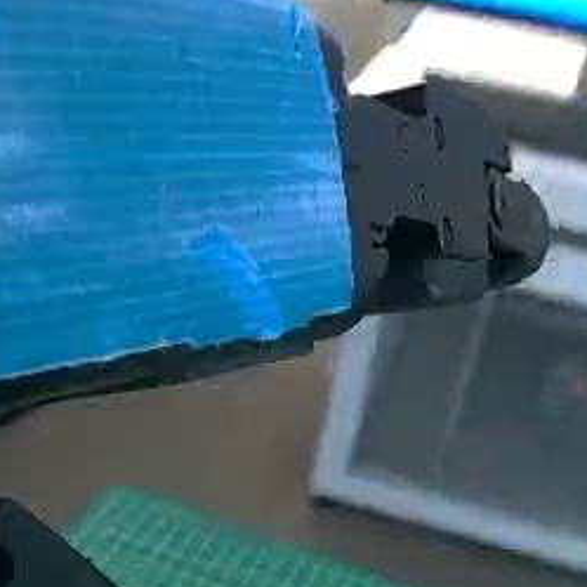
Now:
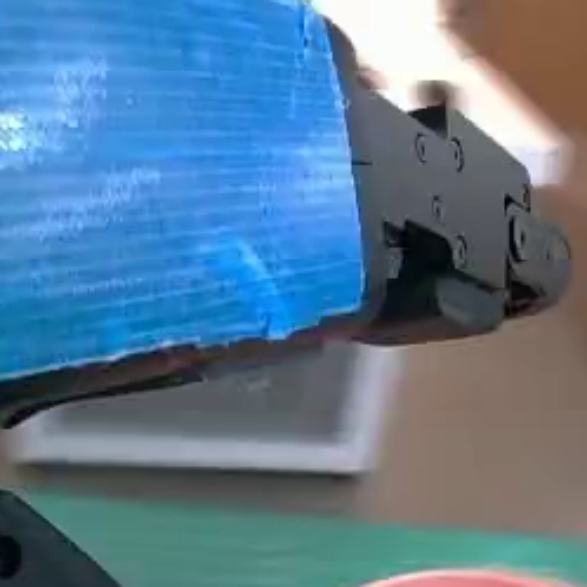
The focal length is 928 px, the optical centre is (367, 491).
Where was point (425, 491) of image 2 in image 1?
out of view
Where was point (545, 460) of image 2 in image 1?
out of view
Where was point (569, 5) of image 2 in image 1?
out of view
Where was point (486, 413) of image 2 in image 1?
out of view
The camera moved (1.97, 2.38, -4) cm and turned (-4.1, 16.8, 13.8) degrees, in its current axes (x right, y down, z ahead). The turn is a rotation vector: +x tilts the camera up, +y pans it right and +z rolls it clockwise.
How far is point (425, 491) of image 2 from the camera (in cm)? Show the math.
Same point in image 1: out of view, so can't triangulate
Depth ≈ 185.5 cm
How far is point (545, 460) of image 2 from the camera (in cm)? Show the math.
Same point in image 1: out of view, so can't triangulate
Depth ≈ 203.9 cm
